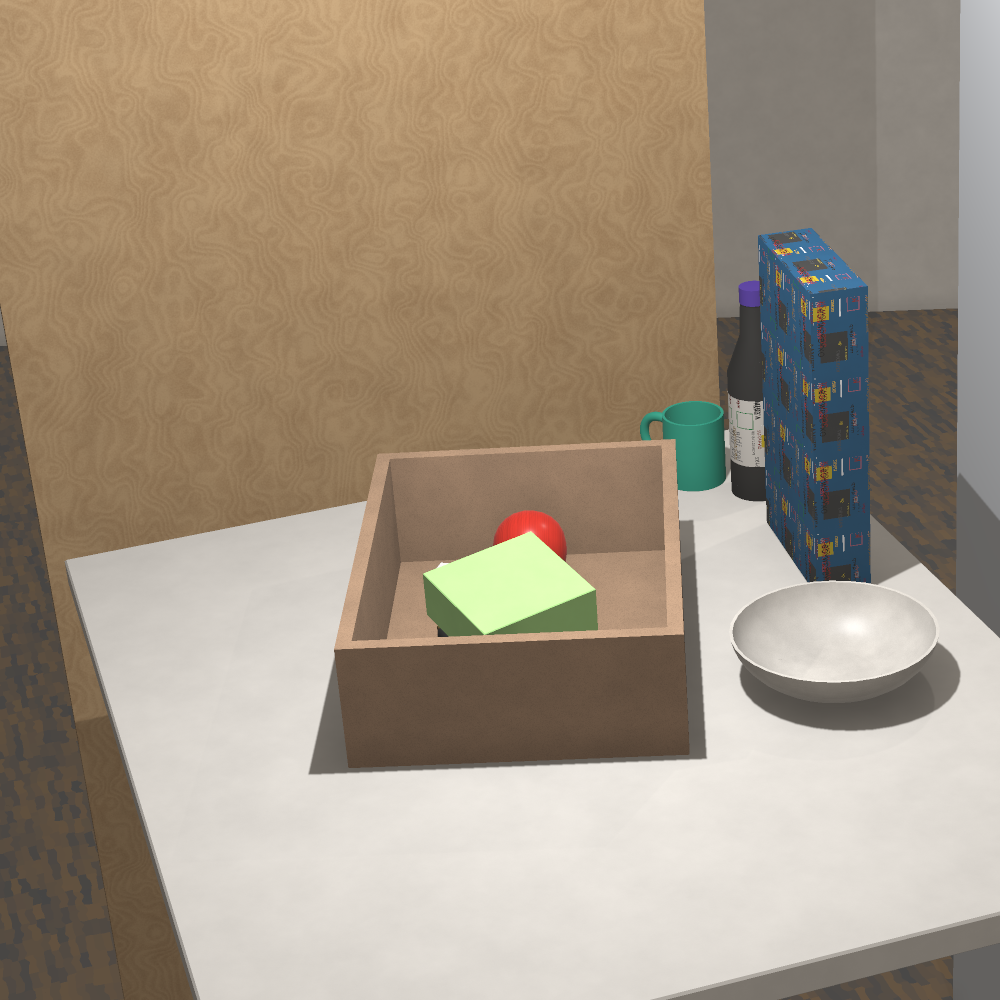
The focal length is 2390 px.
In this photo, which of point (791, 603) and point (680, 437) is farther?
point (680, 437)

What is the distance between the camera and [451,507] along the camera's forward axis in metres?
2.419

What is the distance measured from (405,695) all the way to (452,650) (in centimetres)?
6.2

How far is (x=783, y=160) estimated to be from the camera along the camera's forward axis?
205.68 inches

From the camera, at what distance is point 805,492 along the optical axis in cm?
230.5

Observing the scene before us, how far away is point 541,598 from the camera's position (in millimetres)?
2114

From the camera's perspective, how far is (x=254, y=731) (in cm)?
217.4

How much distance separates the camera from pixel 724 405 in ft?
16.262

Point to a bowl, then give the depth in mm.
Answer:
(834, 640), 2228 mm

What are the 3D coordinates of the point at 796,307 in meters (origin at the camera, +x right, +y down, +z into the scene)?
(0.278, -0.180, 2.238)

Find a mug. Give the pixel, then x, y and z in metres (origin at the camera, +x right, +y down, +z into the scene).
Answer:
[693, 442], at (0.205, -0.061, 2.528)

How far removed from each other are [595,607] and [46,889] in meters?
1.682

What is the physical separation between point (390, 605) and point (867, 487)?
477 mm

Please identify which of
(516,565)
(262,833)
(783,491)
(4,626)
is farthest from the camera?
(4,626)

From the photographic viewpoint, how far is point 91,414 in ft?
8.777

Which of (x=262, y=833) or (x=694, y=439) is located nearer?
(x=262, y=833)

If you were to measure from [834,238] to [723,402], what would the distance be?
1.860 feet

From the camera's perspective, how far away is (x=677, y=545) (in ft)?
7.150

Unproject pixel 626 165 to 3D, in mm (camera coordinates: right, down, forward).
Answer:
(145, -384, 2742)
